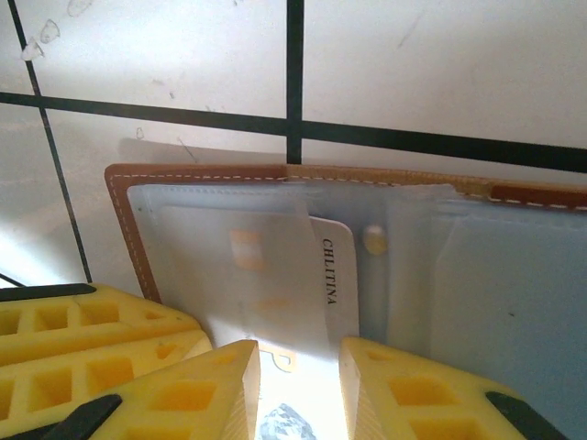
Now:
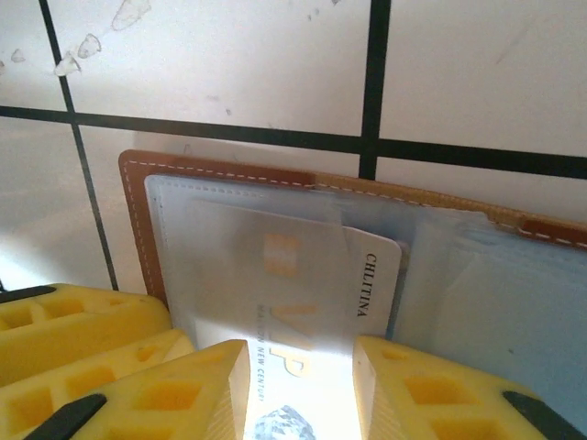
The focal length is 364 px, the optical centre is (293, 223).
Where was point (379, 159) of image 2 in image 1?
[303, 140]
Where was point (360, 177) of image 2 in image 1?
[292, 159]
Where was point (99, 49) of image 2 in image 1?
[58, 35]
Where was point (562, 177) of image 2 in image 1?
[465, 158]
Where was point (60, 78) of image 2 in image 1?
[27, 63]
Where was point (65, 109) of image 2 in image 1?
[33, 93]
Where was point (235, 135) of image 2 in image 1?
[179, 118]
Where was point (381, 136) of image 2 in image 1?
[304, 118]
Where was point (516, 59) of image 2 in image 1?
[416, 42]
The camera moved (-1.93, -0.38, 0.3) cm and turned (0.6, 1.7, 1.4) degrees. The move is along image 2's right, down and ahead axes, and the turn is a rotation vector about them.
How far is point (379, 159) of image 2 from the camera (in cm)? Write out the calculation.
In image 1: (303, 140)
Lens distortion: small
Corrected for the turn = (303, 140) rotated by (-0.6, -1.7, -1.4) degrees = (290, 144)
Parallax in x = 290 - 379 = -89 px
Pixels from centre = 290 - 293 = -3 px
Depth = (focal length * move right - pixels from centre * move ahead) / parallax = (364 * (-1.93) - (-3) * 0.3) / (-89) = (-702.52 - (-0.9)) / (-89) = -701.62 / (-89) = 7.9 cm
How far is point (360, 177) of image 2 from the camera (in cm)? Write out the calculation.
In image 1: (292, 159)
Lens distortion: small
Corrected for the turn = (292, 159) rotated by (-0.6, -1.7, -1.4) degrees = (280, 163)
Parallax in x = 280 - 360 = -80 px
Pixels from centre = 280 - 293 = -13 px
Depth = (focal length * move right - pixels from centre * move ahead) / parallax = (364 * (-1.93) - (-13) * 0.3) / (-80) = (-702.52 - (-3.9)) / (-80) = -698.62 / (-80) = 8.7 cm
